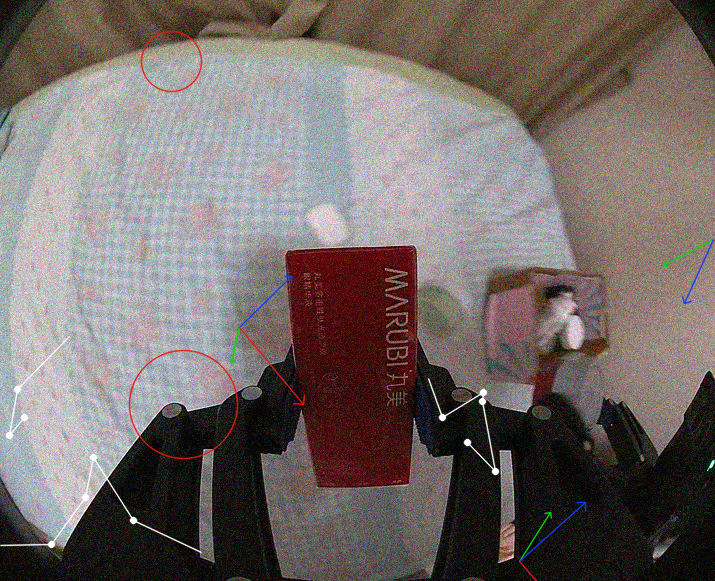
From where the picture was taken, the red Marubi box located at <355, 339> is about 9 cm away.
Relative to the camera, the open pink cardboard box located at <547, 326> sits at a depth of 37 cm.
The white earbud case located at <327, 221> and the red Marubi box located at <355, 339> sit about 26 cm from each other.
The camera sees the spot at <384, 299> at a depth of 9 cm.
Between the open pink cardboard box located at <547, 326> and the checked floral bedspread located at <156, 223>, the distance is 59 cm.
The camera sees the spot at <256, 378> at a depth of 28 cm.
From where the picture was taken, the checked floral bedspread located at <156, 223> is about 26 cm away.
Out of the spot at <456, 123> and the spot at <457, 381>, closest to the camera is the spot at <457, 381>.
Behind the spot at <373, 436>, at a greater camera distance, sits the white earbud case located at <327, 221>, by 24 cm.
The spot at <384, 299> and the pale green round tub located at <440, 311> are 25 cm apart.
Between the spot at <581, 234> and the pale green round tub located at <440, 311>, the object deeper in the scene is the spot at <581, 234>.
